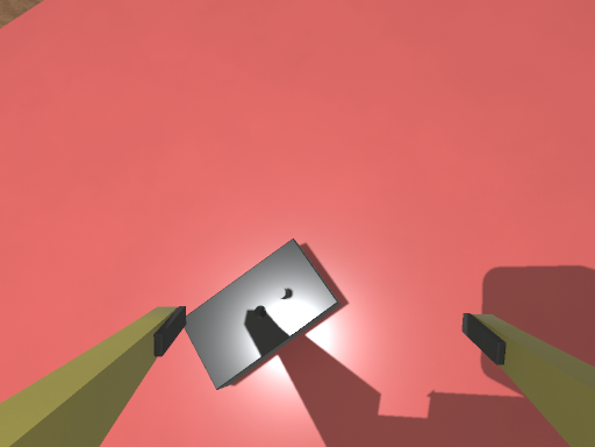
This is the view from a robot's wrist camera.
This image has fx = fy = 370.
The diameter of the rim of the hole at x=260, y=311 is 0.006 m.
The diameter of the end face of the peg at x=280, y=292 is 0.005 m.
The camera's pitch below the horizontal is 70°.
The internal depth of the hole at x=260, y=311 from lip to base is 0.010 m.
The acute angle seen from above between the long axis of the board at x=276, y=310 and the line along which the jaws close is 36°.
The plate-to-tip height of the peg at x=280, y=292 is 0.008 m.
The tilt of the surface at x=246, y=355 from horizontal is 0°.
